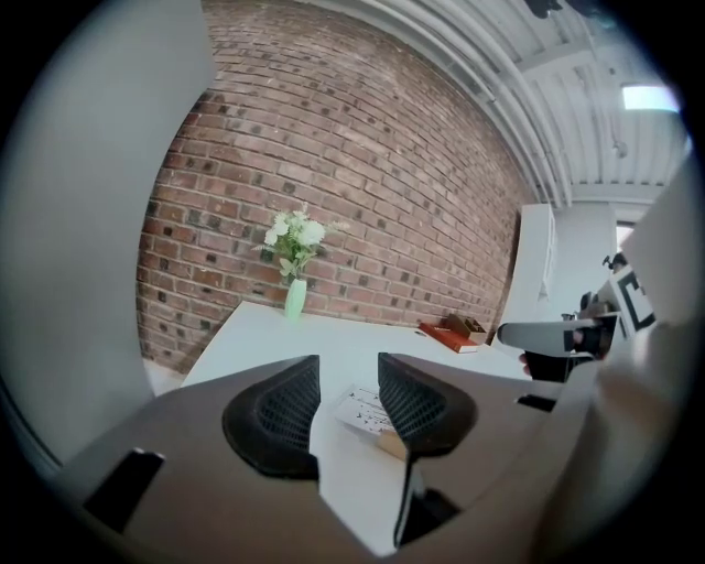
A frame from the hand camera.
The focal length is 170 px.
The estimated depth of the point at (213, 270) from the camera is 45.1 cm.
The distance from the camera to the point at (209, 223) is 42.2 cm.
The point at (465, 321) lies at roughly 79.1 cm from the camera.
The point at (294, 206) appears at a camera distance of 50.8 cm.
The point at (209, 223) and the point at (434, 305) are 101.8 cm apart.
